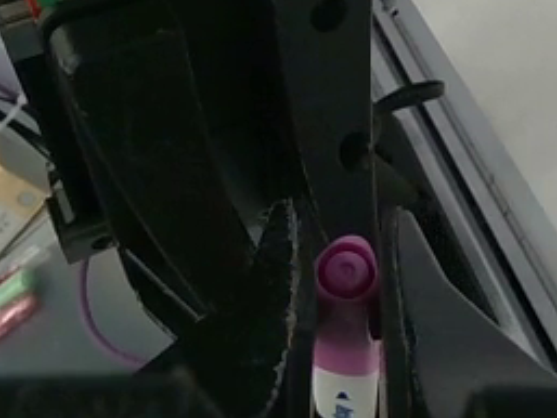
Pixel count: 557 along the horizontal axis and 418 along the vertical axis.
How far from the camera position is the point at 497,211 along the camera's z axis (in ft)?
1.61

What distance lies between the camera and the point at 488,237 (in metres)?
0.49

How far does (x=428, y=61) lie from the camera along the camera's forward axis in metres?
0.59

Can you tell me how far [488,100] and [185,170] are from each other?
0.41 metres

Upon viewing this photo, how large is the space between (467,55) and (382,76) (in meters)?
0.06

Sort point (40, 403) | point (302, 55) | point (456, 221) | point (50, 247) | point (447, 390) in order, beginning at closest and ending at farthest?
point (40, 403), point (447, 390), point (302, 55), point (456, 221), point (50, 247)

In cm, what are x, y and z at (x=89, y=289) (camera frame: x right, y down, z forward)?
(-15.7, 6.6, 74.6)

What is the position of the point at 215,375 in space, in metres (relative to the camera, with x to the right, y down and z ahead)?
(-0.006, 0.015, 0.082)

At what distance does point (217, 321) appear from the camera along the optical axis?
9.8 cm

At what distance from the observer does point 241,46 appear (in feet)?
0.55

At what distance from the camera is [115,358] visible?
0.68 metres

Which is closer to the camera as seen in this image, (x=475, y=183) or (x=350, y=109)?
(x=350, y=109)

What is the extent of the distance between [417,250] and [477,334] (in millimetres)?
32

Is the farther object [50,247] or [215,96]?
[50,247]

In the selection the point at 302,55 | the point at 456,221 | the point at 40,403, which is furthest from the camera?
the point at 456,221

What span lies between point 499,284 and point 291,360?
40.0 centimetres

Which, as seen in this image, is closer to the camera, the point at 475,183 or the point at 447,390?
the point at 447,390

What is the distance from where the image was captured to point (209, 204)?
16.7cm

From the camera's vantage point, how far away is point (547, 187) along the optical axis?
0.48 m

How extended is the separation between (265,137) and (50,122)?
4.5 centimetres

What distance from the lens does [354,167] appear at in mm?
177

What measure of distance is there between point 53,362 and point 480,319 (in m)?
0.68

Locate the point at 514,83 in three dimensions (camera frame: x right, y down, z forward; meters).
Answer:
(0.152, -0.080, 0.530)
